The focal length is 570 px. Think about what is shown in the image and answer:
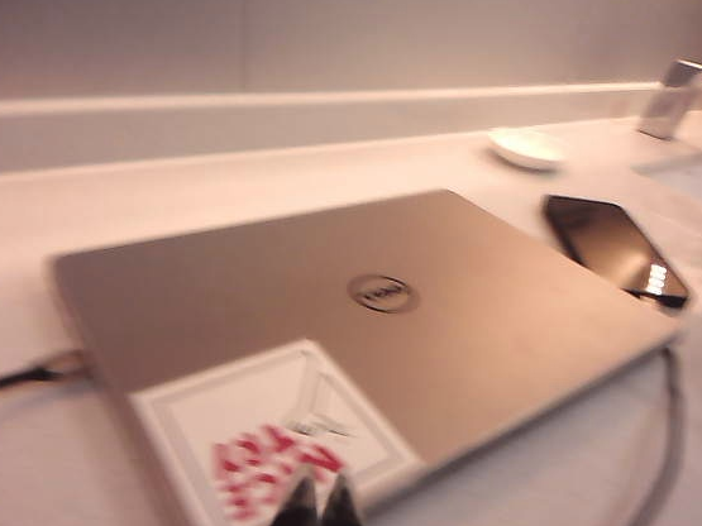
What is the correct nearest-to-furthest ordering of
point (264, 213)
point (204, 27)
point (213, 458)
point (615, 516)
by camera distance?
point (213, 458) → point (615, 516) → point (264, 213) → point (204, 27)

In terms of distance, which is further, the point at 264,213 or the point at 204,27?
the point at 204,27

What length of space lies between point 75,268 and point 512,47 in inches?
23.78

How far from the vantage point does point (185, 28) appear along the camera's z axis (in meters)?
0.496

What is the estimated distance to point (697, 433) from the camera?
31.2cm

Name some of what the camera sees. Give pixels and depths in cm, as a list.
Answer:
- red-marked label (272, 452): 24.0 cm
- phone (614, 248): 48.0 cm
- tap (684, 89): 81.8 cm

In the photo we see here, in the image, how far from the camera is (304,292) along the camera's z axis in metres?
0.342

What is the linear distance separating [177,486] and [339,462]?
64 mm

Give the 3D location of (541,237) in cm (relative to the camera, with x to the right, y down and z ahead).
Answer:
(16.9, -2.3, 50.2)

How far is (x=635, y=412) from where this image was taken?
0.319 metres

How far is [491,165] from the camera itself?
64.7 cm

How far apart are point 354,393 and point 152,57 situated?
36.2 cm

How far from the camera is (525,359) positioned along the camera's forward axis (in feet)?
1.033

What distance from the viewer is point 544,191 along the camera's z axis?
0.596m

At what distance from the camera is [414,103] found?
0.659 metres

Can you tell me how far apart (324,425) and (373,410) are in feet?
0.083

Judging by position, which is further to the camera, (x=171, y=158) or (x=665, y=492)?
(x=171, y=158)

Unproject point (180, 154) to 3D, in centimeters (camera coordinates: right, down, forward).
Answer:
(-15.5, -9.8, 53.3)
